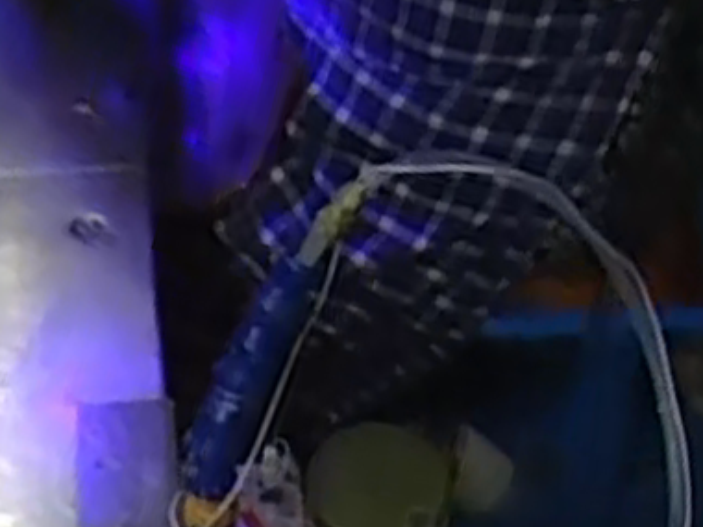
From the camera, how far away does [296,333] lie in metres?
0.609

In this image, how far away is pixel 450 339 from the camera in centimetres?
114.2

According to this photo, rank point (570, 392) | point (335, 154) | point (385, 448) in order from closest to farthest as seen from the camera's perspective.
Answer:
point (385, 448)
point (335, 154)
point (570, 392)

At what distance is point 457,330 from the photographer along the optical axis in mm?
1124

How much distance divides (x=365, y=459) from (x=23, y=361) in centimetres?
19.3

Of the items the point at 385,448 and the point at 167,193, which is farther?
the point at 167,193

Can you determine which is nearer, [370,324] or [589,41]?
[589,41]

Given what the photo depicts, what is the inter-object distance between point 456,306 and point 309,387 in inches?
8.39

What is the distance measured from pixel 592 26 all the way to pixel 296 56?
23.5cm

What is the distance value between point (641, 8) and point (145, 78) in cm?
35.5

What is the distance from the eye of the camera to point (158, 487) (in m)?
0.672

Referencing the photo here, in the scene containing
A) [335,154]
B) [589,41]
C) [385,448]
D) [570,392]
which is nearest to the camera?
[385,448]

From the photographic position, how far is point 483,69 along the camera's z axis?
3.078 ft

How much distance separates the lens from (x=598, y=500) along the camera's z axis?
1.384 meters

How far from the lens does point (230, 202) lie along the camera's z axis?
1046mm

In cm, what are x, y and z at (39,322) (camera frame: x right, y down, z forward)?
(-16.9, 3.3, 76.4)

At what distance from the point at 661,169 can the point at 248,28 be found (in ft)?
1.125

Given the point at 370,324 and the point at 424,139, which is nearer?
the point at 424,139

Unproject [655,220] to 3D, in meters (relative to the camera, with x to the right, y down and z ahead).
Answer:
(0.244, -0.034, 1.095)

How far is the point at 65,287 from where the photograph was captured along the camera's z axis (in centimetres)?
79.9

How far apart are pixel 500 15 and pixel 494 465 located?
0.560 metres

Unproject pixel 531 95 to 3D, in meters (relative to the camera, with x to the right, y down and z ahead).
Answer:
(0.123, -0.114, 0.943)

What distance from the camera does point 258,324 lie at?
604mm
